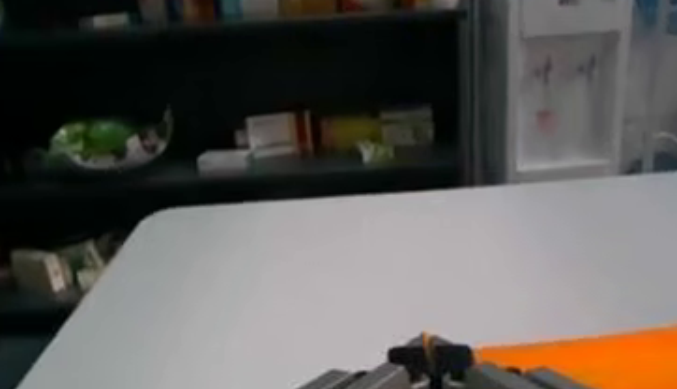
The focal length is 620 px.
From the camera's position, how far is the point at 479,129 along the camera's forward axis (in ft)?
5.498

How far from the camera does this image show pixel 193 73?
179.5 cm

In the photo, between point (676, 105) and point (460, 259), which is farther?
point (676, 105)

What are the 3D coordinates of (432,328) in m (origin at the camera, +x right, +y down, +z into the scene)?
(0.057, 0.080, 0.365)

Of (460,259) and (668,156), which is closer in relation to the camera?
(460,259)

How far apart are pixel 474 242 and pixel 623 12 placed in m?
1.144

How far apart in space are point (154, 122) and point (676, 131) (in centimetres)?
160.1

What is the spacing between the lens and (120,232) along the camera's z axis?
76.62 inches

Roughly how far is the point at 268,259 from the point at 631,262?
26.2 centimetres

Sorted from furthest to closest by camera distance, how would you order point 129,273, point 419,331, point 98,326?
point 129,273
point 98,326
point 419,331

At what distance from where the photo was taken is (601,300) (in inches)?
14.60

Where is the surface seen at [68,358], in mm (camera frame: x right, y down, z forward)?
(-160, 97, 379)

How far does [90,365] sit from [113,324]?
42 mm

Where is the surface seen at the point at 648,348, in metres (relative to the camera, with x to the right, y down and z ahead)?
(0.166, 0.083, 0.313)

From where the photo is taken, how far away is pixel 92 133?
5.369 ft

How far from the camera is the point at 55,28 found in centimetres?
159.1

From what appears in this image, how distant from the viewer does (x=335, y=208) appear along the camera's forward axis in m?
0.541

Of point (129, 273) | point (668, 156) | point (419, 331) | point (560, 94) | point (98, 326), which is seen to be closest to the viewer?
point (419, 331)

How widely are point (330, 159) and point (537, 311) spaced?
134.3 cm

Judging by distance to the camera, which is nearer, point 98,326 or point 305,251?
point 98,326

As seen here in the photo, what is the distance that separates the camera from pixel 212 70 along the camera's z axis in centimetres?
178.8

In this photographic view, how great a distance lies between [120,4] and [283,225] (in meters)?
1.445

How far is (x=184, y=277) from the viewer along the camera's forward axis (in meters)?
0.455
